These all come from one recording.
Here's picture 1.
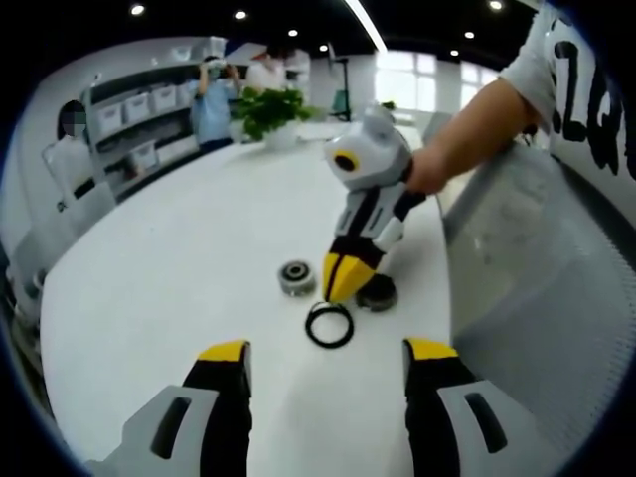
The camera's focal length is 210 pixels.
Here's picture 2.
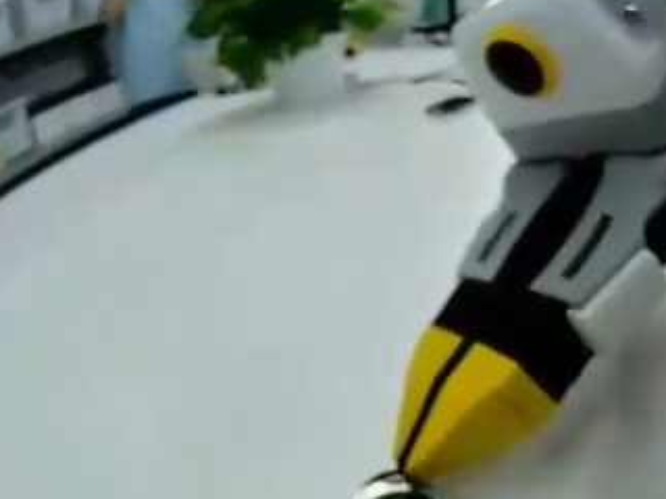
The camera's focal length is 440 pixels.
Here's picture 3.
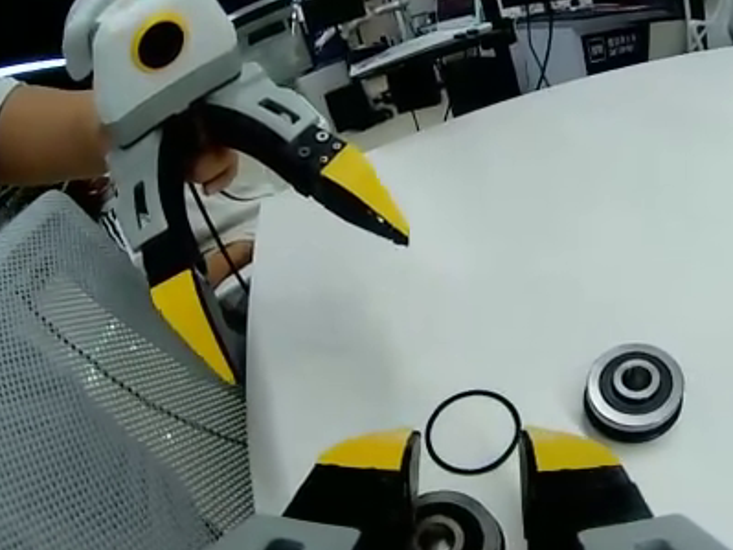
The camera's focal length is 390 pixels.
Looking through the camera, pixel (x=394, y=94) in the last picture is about 129.5 inches away.
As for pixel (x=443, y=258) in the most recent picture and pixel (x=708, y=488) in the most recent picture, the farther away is pixel (x=443, y=258) in the most recent picture.
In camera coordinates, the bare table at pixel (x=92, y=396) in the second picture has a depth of 8.2 inches.
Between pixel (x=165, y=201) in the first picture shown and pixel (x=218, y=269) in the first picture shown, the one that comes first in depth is pixel (x=218, y=269) in the first picture shown.
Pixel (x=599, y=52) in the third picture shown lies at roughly 58.6 inches from the camera.
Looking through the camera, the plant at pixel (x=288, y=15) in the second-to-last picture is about 25.8 inches away.
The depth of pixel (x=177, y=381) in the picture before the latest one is 8.2 inches.
